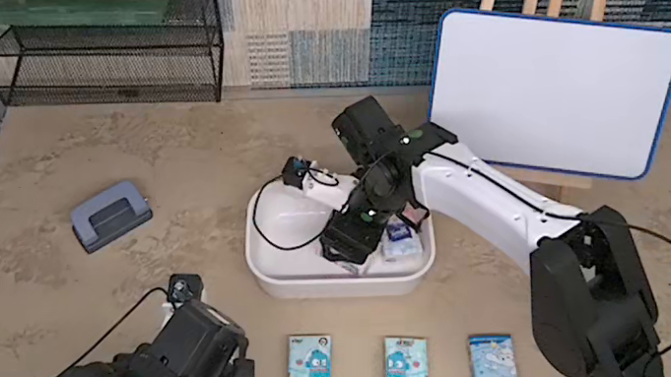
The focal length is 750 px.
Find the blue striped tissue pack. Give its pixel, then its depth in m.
(494, 366), 0.904 m
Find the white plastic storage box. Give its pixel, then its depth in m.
(288, 258), 1.016 m
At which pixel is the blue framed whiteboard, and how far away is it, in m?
(586, 94), 0.949 m
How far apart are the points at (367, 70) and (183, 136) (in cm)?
31.9
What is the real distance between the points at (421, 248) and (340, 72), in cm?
37.5
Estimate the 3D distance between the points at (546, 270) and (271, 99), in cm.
71.6
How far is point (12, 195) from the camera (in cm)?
110.6
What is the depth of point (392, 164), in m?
0.776
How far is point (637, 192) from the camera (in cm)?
109.3
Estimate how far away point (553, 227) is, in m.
0.641
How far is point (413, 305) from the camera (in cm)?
97.9
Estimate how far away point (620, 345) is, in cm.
63.3
